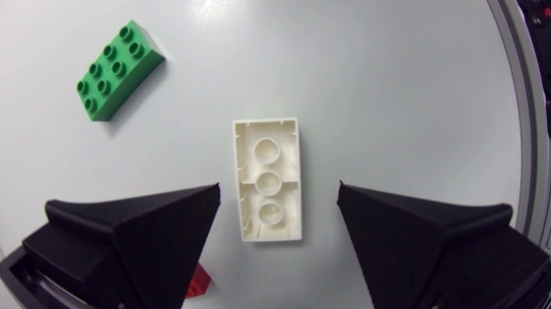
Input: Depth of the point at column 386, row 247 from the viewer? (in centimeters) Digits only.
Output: 7.1
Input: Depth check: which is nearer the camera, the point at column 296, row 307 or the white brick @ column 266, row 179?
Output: white brick @ column 266, row 179
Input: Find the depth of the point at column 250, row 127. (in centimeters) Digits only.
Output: 11.9
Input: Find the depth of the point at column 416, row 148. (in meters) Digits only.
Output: 0.132
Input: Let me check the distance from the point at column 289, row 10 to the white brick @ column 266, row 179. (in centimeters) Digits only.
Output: 10.3
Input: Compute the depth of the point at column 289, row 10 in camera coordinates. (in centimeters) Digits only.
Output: 12.2
